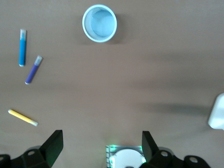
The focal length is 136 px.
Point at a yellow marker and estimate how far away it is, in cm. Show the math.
Location: (22, 117)
Edges: (8, 110), (37, 125)
Size in the image = sqrt((37 - 8)^2 + (125 - 110)^2) = 33 px
Real size: about 13.9 cm
Depth = focal length * real size / size in the image = 136 * 13.9 / 33 = 57.3 cm
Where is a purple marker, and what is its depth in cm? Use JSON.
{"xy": [33, 69], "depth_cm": 50.9}
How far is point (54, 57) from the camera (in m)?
0.491
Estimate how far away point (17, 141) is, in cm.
67.7
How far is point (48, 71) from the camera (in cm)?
51.5
